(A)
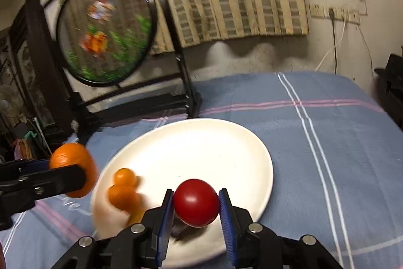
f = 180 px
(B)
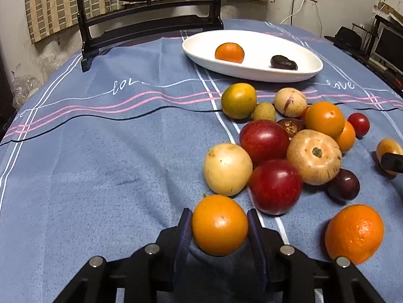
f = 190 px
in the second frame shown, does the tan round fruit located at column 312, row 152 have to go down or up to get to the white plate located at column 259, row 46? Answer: up
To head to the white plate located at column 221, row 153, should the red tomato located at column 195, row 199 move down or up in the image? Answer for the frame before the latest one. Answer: up
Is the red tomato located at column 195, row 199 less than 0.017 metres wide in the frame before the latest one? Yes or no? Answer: No
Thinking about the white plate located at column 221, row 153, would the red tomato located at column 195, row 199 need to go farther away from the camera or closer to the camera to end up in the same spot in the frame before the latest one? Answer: farther
